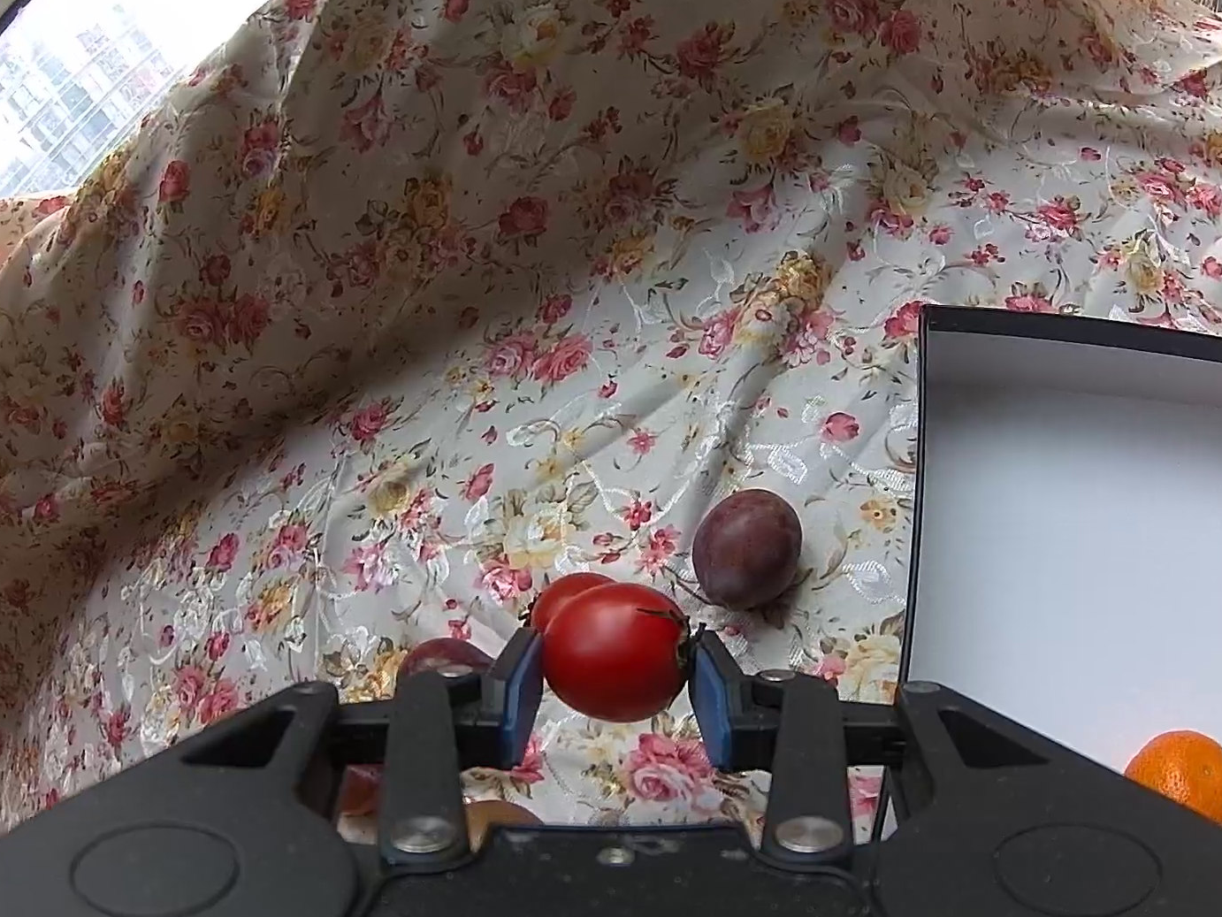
Operator: If someone said the red tomato near <614, 653> is nearer the camera than the dark purple plum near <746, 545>, would they be right or wrong?
[A] right
[B] wrong
Robot: A
Operator: Is the claim 'the red tomato near <614, 653> is nearer the camera than the dark purple plum' false?
[A] yes
[B] no
Robot: B
